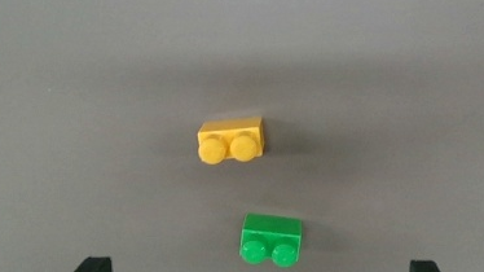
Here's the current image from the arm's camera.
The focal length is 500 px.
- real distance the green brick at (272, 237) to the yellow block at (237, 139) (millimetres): 116
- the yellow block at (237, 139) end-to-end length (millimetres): 63
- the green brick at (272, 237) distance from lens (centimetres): 52.4
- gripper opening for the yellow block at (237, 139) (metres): 0.038
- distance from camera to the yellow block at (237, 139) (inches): 19.4
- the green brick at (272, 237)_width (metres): 0.042
